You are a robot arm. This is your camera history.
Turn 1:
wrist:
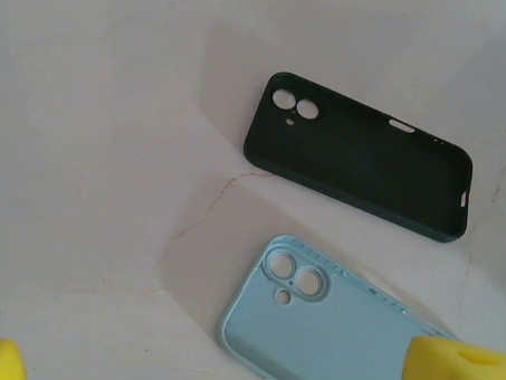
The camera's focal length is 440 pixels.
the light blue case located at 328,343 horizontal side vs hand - right
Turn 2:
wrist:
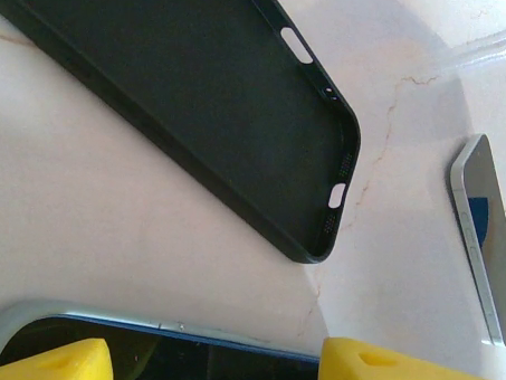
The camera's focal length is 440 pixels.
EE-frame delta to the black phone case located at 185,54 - left 9 mm / up 53 mm / forward 72 mm
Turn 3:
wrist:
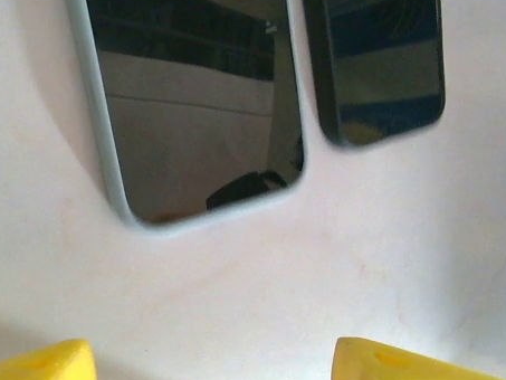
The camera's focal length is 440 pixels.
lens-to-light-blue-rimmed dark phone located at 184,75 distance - 133 mm
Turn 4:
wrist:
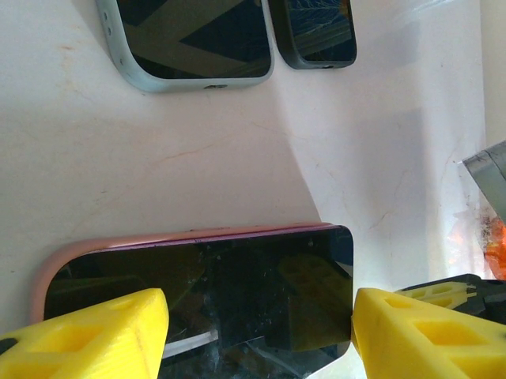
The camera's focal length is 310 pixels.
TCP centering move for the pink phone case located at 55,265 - left 57 mm / up 15 mm
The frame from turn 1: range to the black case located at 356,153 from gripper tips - 228 mm
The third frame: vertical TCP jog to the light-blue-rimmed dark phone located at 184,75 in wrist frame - up 48 mm
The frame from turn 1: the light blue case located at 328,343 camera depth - 234 mm
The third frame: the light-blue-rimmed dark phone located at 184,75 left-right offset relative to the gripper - left 9 mm
